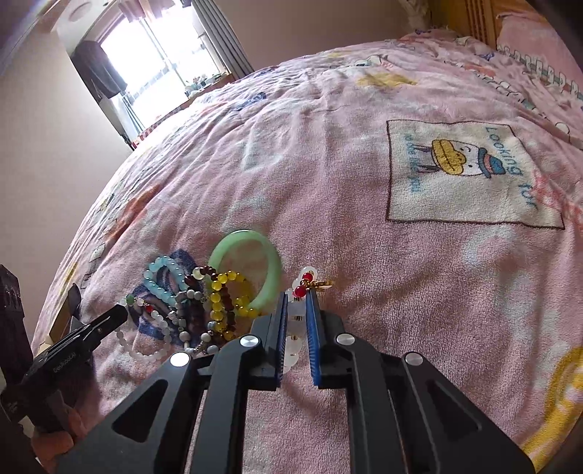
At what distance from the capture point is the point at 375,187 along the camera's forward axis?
0.18 m

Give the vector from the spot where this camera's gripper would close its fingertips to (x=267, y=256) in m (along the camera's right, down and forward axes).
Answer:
(-0.022, -0.024, 0.047)

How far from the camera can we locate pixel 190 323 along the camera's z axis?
0.18m

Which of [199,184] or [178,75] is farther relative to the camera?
[178,75]

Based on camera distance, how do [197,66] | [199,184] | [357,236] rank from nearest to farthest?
[357,236] → [199,184] → [197,66]

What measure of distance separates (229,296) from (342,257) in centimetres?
9.3

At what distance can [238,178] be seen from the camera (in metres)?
0.27

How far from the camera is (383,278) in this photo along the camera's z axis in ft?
0.43

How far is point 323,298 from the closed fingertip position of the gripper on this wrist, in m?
0.02

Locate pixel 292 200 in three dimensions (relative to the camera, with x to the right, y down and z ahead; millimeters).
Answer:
(-2, -36, 202)

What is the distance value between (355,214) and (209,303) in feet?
0.46

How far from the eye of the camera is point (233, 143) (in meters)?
0.36

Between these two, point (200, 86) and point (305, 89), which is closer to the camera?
point (305, 89)

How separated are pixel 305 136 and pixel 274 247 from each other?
16.7 cm

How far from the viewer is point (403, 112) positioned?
24.5 centimetres

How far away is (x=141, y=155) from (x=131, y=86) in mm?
2487

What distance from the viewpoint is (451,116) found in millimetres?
207

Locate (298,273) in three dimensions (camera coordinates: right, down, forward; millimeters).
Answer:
(3, 24, 160)

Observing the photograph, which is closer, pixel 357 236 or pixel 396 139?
pixel 357 236

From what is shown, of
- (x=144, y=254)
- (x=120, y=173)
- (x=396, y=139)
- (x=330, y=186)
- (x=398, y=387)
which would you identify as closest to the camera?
(x=398, y=387)

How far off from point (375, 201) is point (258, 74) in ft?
3.64

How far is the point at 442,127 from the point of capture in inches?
7.92

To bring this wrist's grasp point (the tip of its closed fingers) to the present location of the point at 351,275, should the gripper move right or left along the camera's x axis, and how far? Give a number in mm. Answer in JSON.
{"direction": "right", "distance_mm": 36}

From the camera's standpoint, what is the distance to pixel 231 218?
0.720ft

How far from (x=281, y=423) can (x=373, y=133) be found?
29.1 cm

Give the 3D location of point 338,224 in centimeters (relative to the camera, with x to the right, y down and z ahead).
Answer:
(3.3, -1.2, 16.4)

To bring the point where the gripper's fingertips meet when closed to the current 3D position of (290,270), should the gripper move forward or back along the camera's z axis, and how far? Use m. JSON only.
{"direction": "forward", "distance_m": 0.034}
